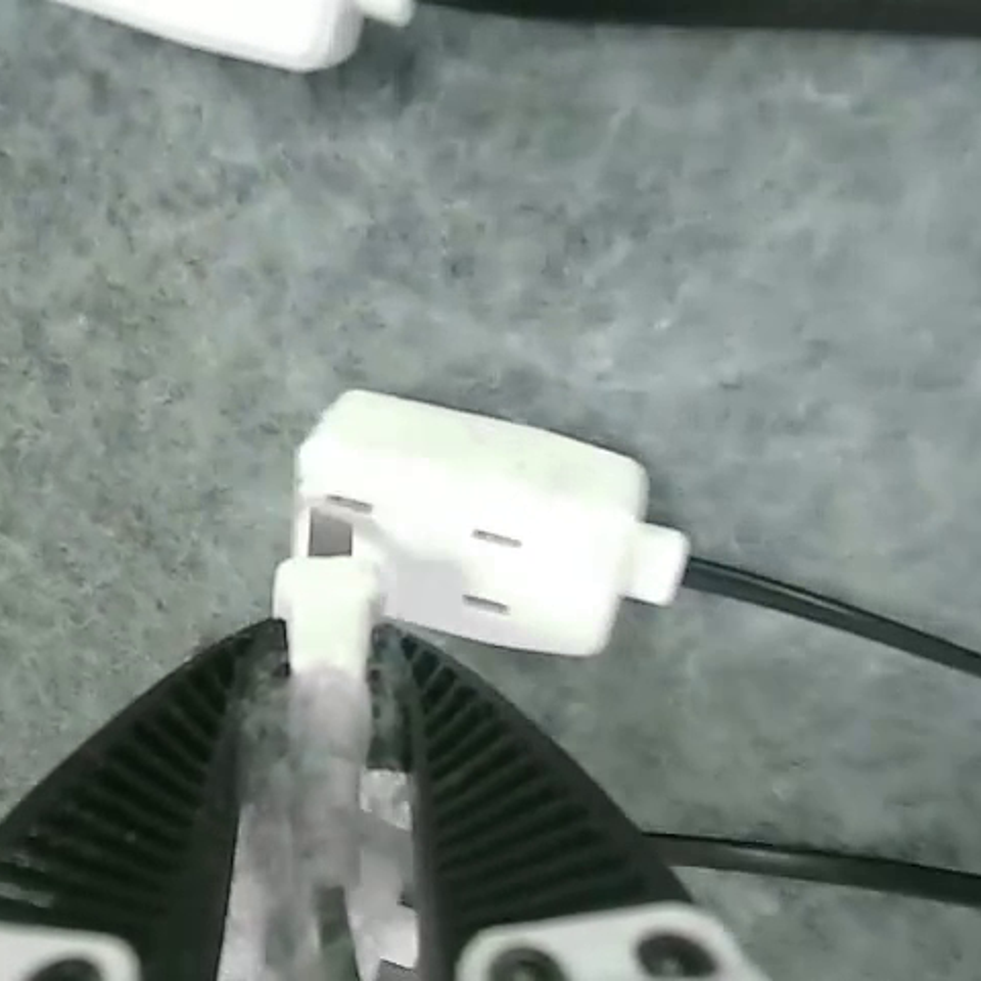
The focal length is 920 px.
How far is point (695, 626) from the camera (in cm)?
15.7
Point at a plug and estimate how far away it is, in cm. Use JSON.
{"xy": [507, 536], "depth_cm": 14.0}
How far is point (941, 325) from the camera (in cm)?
12.8
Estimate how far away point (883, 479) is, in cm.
13.9
